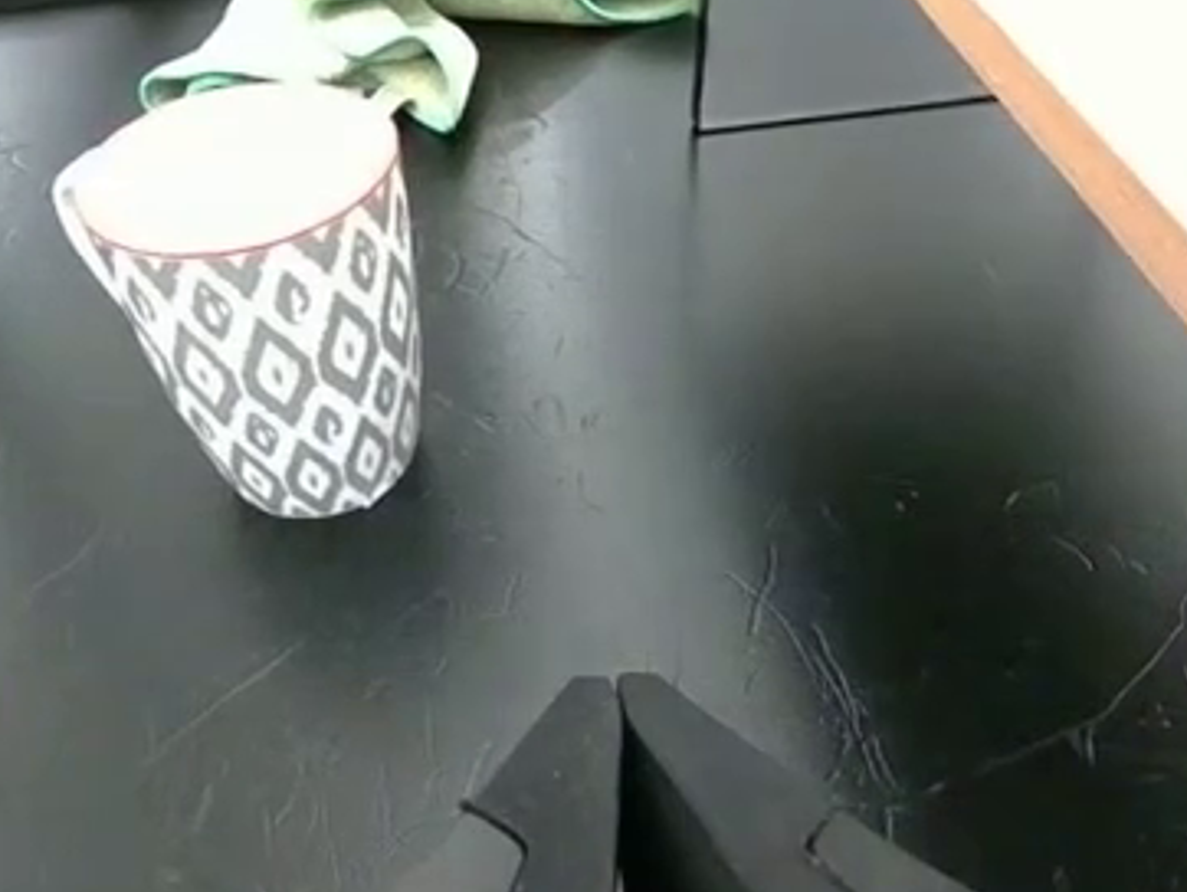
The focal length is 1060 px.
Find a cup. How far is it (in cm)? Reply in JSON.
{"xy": [234, 204], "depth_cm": 26.4}
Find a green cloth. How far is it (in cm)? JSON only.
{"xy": [345, 8], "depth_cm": 50.3}
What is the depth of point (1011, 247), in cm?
39.0
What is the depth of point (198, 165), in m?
0.278
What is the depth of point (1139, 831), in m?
0.239
